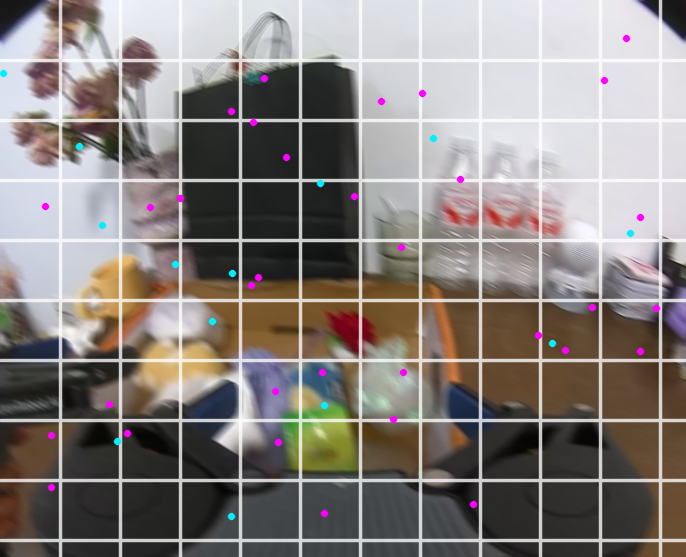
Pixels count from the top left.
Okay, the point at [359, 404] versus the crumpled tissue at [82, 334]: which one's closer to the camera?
Going with the point at [359, 404].
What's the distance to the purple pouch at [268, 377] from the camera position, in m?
Somewhere near 0.283 m.
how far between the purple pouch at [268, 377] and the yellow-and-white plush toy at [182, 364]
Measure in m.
~0.082 m
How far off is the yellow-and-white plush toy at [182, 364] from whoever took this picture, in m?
It's about 0.262 m away.
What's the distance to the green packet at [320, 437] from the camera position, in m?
Approximately 0.218 m.
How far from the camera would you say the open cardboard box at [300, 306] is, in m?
About 0.373 m from the camera.
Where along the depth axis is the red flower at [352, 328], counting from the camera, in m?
The red flower at [352, 328] sits about 0.322 m away.
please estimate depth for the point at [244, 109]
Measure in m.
Around 0.339 m.
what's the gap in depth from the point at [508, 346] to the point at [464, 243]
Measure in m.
About 0.077 m.
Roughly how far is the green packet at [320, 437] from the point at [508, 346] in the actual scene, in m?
I get 0.258 m.
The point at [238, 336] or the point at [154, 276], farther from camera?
The point at [154, 276] lies farther out.
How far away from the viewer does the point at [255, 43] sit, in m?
Approximately 0.361 m.
